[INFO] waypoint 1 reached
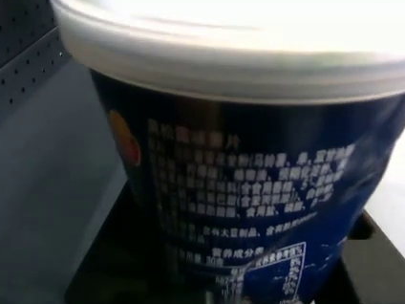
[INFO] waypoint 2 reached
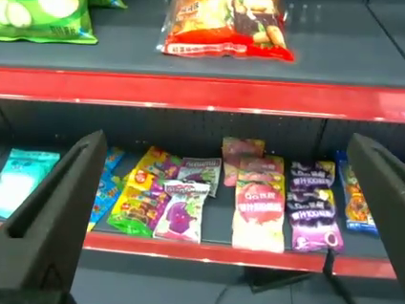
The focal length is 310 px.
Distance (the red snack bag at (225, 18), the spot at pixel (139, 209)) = 464 mm
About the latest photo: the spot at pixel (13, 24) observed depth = 446 mm
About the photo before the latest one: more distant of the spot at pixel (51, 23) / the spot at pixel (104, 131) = the spot at pixel (51, 23)
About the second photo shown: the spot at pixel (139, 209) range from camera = 713 mm
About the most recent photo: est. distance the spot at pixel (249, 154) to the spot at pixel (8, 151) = 682 mm
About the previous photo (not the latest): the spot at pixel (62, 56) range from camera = 463 mm
